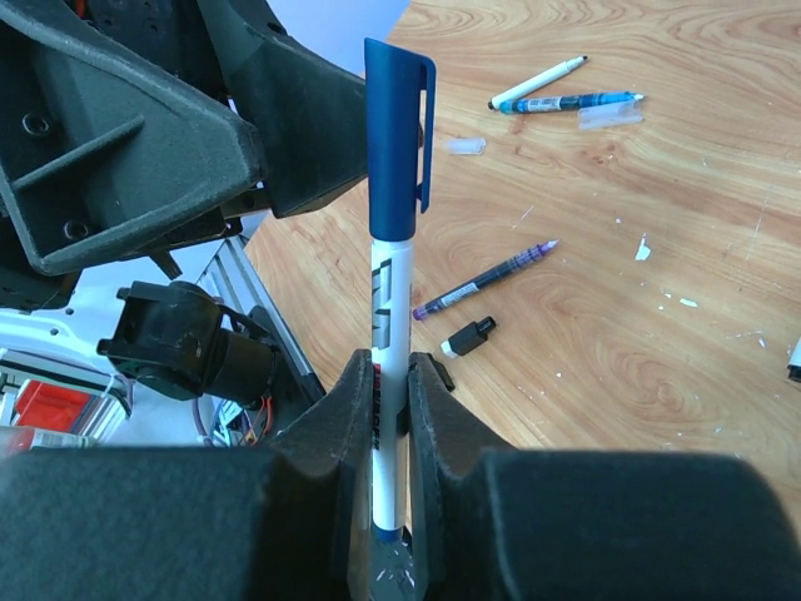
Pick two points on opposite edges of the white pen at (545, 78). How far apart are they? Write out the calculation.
Actual size ≈ 8.2 cm
Edge pixels: (489, 107), (586, 57)
Size in pixels = √((586 - 489)² + (107 - 57)²) = 109 px
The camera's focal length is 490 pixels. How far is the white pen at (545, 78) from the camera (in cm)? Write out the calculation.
Depth = focal length · actual size / size in pixels = 490 · 8.2 / 109 = 36.9 cm
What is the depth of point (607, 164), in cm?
32.0
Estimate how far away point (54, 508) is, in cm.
3.1
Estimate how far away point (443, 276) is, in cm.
38.5
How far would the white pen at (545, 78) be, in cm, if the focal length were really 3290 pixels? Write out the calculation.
Depth = focal length · actual size / size in pixels = 3290 · 8.2 / 109 = 247.5 cm
